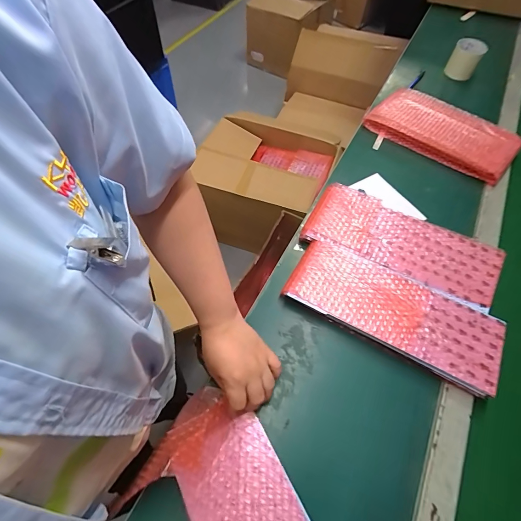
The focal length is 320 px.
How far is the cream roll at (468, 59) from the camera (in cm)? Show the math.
Edges: (475, 38), (454, 80)
Actual size ≈ 13.4 cm
Size in pixels = √((475 - 454)² + (80 - 38)²) = 47 px
Distance = focal length · actual size / size in pixels = 320 · 13.4 / 47 = 91.2 cm
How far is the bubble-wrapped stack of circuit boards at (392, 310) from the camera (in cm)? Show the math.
Edges: (300, 260), (501, 365)
Actual size ≈ 35.7 cm
Size in pixels = √((501 - 300)² + (365 - 260)²) = 227 px
Distance = focal length · actual size / size in pixels = 320 · 35.7 / 227 = 50.3 cm
